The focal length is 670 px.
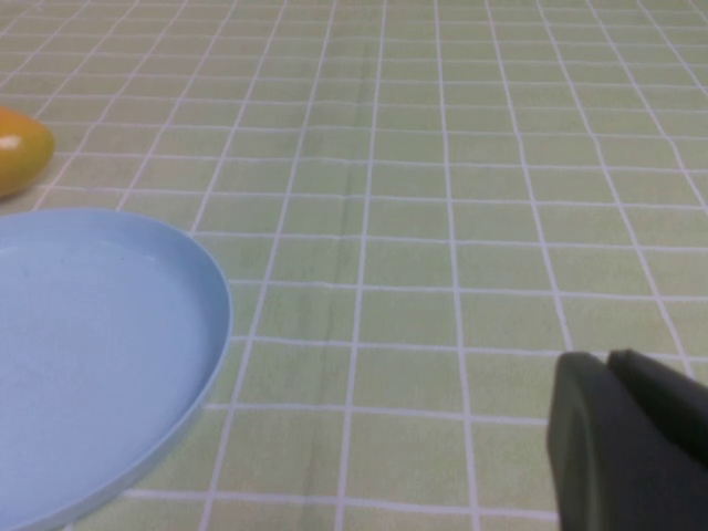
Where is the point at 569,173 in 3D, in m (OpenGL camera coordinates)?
(0.140, 0.069, -0.435)

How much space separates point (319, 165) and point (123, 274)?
0.504ft

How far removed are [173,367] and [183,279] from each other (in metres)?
0.056

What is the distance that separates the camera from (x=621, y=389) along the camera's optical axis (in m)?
0.099

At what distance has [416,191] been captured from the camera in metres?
0.418

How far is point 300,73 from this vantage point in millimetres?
556

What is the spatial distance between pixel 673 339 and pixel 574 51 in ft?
1.176

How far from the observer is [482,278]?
1.159 ft

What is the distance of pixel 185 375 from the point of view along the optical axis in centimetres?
29.7

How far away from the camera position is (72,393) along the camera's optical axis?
291mm

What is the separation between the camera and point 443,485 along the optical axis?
258 millimetres

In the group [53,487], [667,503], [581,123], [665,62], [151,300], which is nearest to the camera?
[667,503]

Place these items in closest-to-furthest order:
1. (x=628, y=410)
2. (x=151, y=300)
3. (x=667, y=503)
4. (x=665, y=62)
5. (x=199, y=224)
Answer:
(x=667, y=503) → (x=628, y=410) → (x=151, y=300) → (x=199, y=224) → (x=665, y=62)

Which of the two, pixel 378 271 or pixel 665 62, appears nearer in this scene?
pixel 378 271

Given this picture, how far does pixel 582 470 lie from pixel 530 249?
0.282 m

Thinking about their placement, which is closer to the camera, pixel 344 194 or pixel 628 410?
pixel 628 410

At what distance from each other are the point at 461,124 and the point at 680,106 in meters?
0.169

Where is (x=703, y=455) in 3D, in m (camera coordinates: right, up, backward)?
(0.044, -0.022, -0.084)

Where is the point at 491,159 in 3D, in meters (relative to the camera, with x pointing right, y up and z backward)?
(0.093, 0.080, -0.448)

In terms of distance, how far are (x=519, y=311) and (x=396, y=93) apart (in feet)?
0.841

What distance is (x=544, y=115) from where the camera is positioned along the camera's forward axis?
49.6 cm

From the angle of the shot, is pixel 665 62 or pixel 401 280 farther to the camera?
pixel 665 62

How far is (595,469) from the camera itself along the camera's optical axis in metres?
0.081
